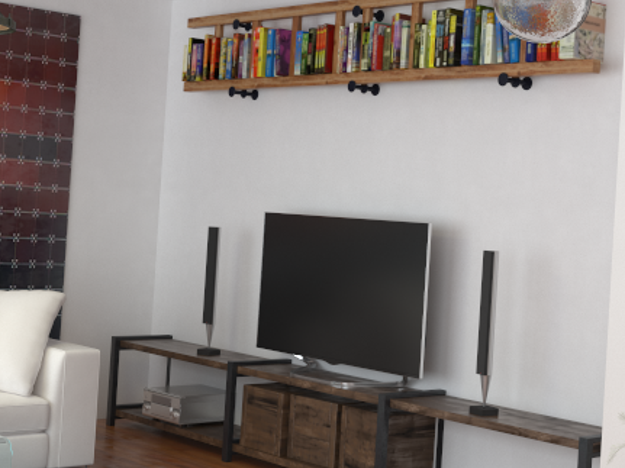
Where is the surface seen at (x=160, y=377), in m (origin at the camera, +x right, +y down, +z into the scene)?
(-0.90, 0.85, 7.78)

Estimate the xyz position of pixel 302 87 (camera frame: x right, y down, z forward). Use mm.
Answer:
(-52, -775, 6815)

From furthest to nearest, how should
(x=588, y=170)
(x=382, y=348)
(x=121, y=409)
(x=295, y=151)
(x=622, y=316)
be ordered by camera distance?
(x=121, y=409) > (x=295, y=151) > (x=382, y=348) > (x=588, y=170) > (x=622, y=316)

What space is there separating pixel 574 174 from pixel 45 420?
2.58 meters

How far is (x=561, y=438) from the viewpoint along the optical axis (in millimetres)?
4923

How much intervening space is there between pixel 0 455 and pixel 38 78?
2867 millimetres

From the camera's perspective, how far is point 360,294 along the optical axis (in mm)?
6106

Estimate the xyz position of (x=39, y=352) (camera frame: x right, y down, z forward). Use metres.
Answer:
(-1.22, 0.53, 5.95)

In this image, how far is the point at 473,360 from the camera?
228 inches

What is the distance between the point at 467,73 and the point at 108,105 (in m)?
2.70

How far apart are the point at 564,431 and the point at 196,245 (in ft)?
10.1

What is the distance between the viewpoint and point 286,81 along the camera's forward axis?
668cm

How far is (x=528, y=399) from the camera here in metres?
5.52

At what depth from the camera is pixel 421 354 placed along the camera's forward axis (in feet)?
18.9

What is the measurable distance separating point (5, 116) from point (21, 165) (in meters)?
0.29

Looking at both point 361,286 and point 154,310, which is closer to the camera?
point 361,286

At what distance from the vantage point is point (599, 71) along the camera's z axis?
5.13 m

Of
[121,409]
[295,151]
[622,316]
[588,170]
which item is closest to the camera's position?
[622,316]

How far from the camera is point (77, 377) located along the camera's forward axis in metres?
5.95

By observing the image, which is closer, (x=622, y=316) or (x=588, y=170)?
(x=622, y=316)

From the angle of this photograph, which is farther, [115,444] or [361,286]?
[115,444]

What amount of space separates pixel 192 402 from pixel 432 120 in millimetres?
2099

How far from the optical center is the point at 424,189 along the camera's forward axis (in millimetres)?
6067
